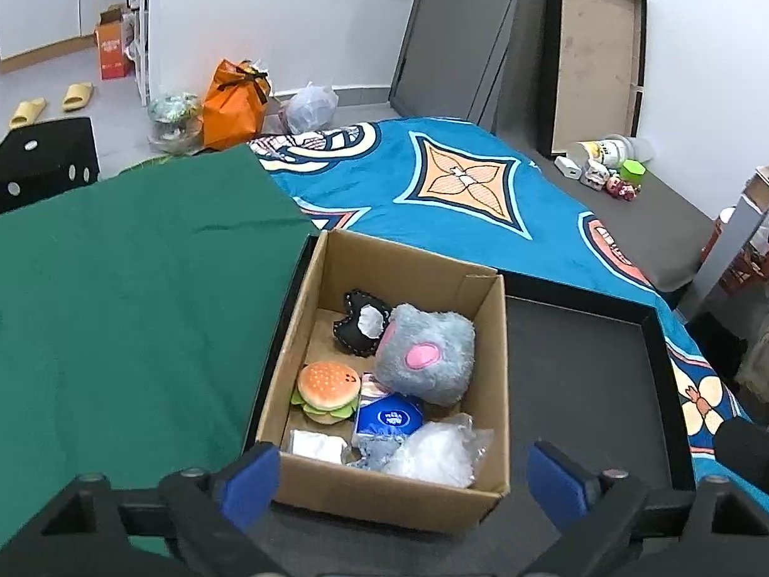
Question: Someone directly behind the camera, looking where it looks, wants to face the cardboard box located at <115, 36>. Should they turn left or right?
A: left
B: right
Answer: A

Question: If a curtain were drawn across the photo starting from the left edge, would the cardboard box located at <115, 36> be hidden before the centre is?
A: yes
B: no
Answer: A

